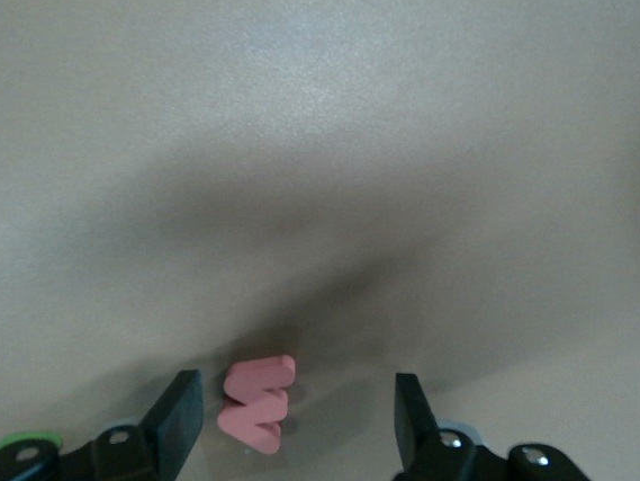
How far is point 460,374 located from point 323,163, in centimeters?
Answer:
9.4
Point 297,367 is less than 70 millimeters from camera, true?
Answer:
no
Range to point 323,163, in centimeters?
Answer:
14.7
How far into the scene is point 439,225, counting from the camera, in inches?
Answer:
6.0
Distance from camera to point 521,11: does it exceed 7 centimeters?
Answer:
yes
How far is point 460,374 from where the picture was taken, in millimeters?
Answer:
164
